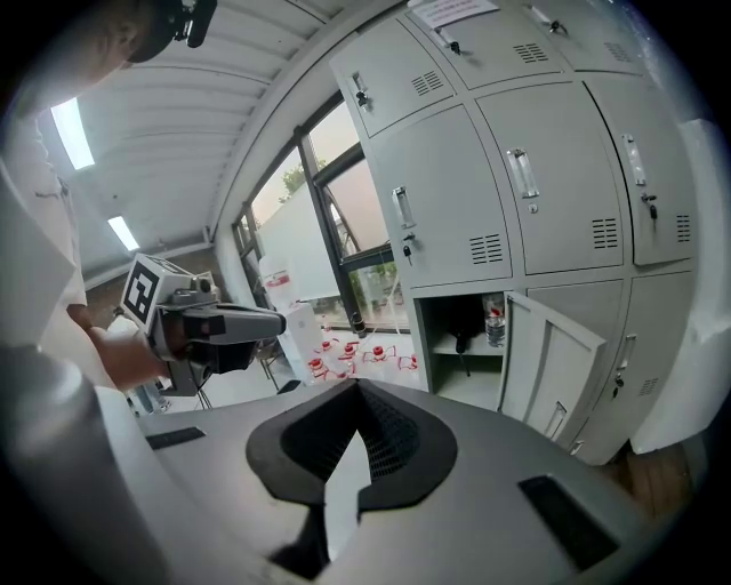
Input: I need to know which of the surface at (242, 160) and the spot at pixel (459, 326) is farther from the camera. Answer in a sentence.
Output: Between the surface at (242, 160) and the spot at pixel (459, 326), the greater distance from the camera belongs to the surface at (242, 160).
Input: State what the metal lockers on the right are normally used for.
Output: Lockers are normally used for storing belongings securely.
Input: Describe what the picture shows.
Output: A fisheye view over a gripper shows a room with grey metal lockers, one of them open, beside windows and a group of red-capped bottles, with a person holding another device on the left.
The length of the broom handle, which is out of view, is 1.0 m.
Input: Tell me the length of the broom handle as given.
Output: The broom handle is 1.0 m long.
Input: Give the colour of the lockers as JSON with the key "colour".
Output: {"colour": "grey"}
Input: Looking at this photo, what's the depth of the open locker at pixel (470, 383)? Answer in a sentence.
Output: The open locker at pixel (470, 383) lies at roughly 0.60 meters from the camera.
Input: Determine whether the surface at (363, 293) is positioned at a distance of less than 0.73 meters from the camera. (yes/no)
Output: No
